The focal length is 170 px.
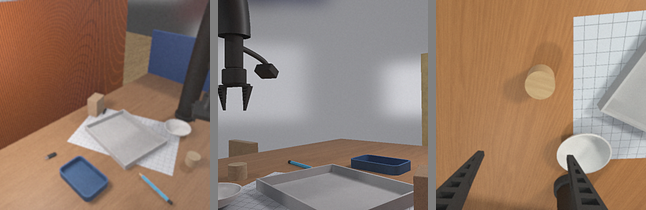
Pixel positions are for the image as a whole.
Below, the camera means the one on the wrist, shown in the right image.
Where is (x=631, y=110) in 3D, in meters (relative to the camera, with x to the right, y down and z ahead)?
(0.159, 0.009, 0.291)

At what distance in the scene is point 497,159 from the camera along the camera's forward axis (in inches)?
14.47

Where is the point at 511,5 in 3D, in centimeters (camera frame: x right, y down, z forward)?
(-3.9, -13.4, 22.5)

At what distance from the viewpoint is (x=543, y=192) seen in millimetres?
418

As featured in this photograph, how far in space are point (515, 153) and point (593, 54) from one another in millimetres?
249

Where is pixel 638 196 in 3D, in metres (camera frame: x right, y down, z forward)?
(0.243, 0.227, 0.410)

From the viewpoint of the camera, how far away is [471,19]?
0.772 feet

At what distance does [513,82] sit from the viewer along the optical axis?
0.279 meters

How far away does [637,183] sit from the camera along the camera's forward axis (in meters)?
0.389

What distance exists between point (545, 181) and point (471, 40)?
33.5 cm

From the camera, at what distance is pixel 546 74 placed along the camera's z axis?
0.232 m

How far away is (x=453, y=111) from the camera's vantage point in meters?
0.312

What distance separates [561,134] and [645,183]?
0.246 m

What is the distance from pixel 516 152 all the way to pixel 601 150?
0.574 ft

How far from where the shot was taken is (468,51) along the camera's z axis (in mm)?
257

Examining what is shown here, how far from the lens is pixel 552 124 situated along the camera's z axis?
0.316 meters
